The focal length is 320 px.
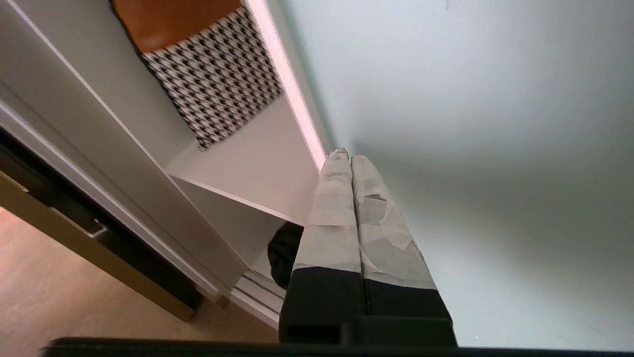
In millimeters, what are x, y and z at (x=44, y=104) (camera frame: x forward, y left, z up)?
(544, 472, 132)

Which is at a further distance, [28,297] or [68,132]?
[28,297]

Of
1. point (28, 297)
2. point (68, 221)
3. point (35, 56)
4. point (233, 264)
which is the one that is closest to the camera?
point (35, 56)

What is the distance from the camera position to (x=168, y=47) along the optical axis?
1.889 feet

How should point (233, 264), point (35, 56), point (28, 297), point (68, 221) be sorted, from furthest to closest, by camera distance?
point (28, 297) → point (233, 264) → point (68, 221) → point (35, 56)

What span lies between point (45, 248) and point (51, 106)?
143.0 cm

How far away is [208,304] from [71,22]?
86.6 centimetres

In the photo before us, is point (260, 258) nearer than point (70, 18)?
No

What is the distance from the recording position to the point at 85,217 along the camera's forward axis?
30.82 inches

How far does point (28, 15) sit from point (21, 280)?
59.96 inches

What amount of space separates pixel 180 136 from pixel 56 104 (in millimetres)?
229

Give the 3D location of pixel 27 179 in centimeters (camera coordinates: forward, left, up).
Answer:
(67.0, 61.6, 0.3)

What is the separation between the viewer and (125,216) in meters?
0.734

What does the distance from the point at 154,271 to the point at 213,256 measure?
203 millimetres

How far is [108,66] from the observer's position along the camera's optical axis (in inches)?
23.05

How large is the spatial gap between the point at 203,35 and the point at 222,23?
0.044 meters

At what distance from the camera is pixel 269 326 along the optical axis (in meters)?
0.957

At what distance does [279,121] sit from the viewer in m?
0.703

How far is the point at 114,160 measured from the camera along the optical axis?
0.656 m

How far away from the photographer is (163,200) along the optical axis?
0.760 metres

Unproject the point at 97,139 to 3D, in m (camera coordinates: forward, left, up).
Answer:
(0.620, 0.433, 0.081)

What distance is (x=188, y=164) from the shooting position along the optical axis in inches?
27.72

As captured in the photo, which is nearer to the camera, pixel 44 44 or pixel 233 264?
pixel 44 44
